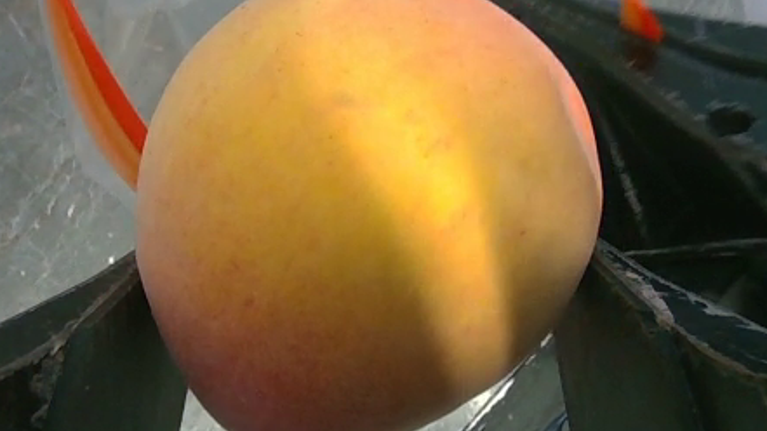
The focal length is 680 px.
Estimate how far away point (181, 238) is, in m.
0.09
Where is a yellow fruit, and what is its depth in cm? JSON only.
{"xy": [371, 181], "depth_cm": 8.8}
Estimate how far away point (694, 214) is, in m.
0.15
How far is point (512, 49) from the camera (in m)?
0.10
